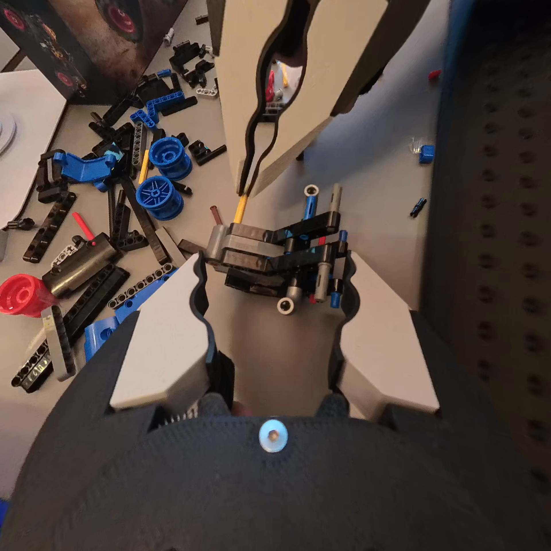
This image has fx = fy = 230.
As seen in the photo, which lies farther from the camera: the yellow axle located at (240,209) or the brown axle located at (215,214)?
brown axle
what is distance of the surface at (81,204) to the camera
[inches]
8.4
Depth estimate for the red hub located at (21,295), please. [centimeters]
17.4
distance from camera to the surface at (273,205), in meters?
0.193
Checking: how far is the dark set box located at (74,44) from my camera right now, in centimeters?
20.1
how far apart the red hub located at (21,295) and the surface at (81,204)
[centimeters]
9.1
